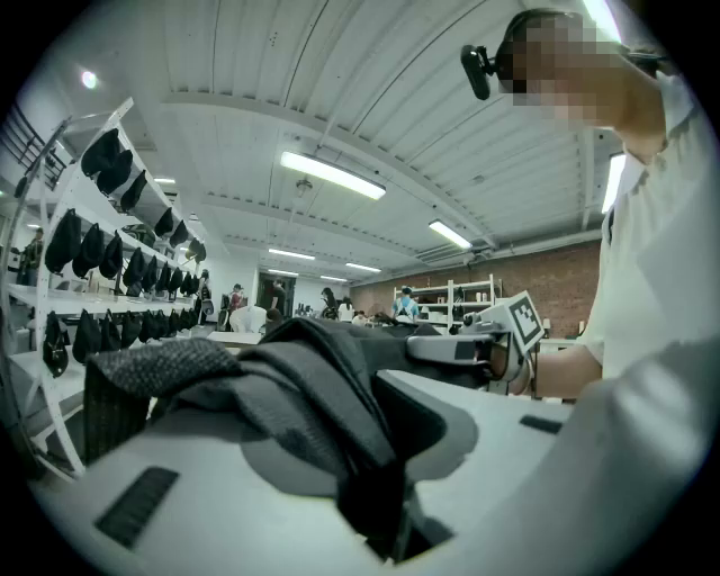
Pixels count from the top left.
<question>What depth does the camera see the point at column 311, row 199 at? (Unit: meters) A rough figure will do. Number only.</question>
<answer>2.58</answer>
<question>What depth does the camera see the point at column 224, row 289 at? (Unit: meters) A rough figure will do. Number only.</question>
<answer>4.36</answer>
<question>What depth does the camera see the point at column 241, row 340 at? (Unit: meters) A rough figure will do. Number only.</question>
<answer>1.84</answer>
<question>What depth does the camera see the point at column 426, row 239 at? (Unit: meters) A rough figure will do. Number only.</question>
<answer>3.76</answer>
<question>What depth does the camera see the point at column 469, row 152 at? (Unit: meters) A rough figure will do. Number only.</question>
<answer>1.39</answer>
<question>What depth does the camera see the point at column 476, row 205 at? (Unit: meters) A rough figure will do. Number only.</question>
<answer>2.26</answer>
